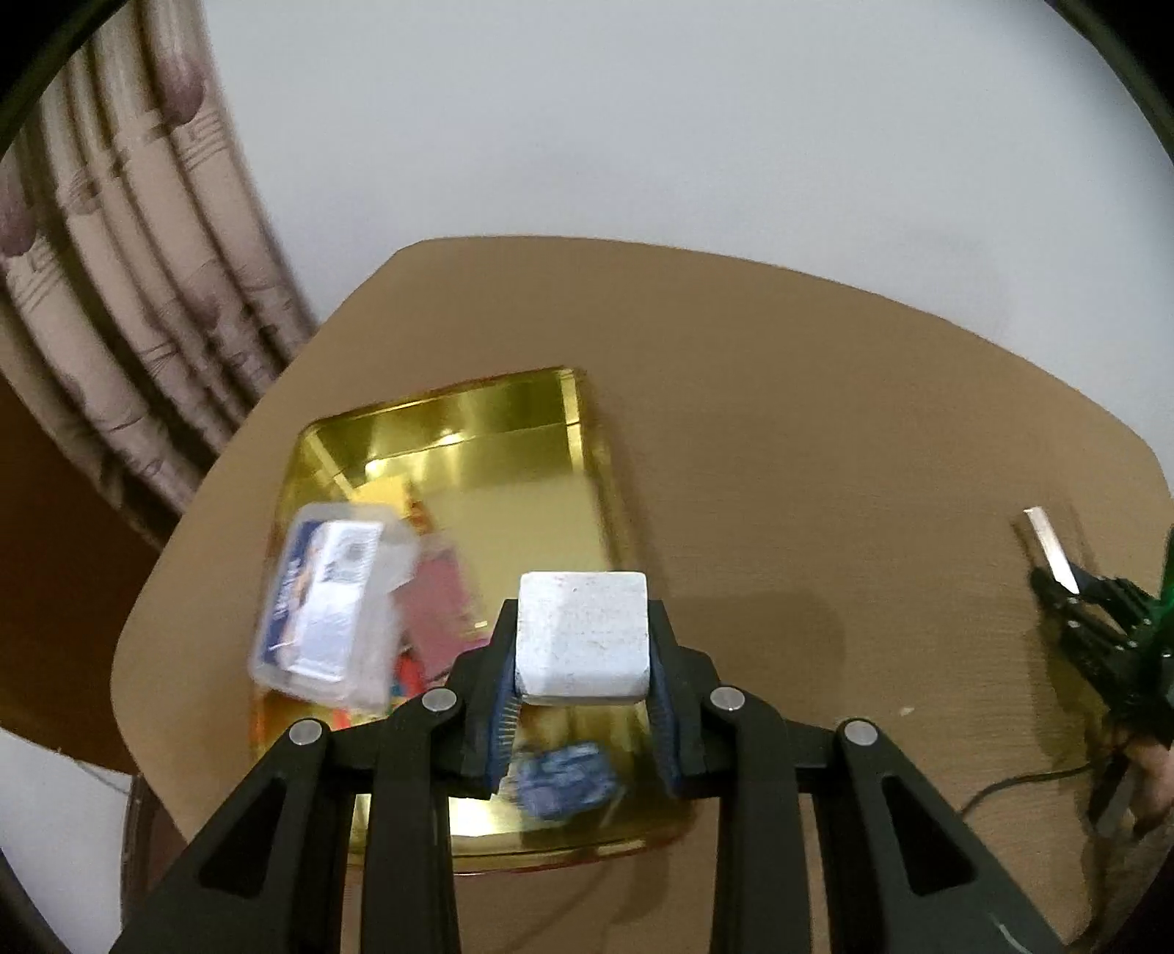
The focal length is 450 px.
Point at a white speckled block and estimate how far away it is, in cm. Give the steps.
Position in the image: (582, 635)
Edge pixels: (516, 638), (649, 638)
Size in pixels = 649 − 516 = 133 px
Actual size ≈ 3.0 cm
Distance from the camera = focal length × actual size ÷ size in pixels = 450 × 3.0 ÷ 133 = 10.2 cm
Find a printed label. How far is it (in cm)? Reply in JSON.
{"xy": [327, 602], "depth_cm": 16.4}
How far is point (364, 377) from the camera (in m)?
0.336
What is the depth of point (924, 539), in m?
0.235
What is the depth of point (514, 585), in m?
0.229
